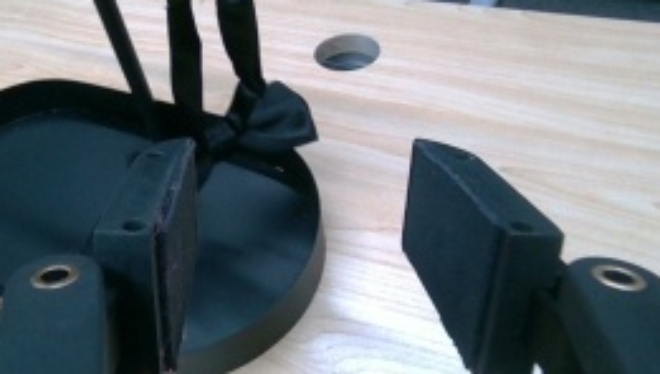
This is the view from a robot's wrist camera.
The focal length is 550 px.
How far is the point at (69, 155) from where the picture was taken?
It's about 0.363 m away.

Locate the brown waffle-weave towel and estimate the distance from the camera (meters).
I'd need a view that shows the brown waffle-weave towel, and this one doesn't.

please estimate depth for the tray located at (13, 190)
Roughly 0.343 m from the viewpoint.

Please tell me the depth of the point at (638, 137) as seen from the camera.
Its depth is about 0.338 m.

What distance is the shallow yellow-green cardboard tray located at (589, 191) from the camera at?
I can't tell, because I don't see any shallow yellow-green cardboard tray.

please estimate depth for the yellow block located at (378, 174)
This photo doesn't show any yellow block.

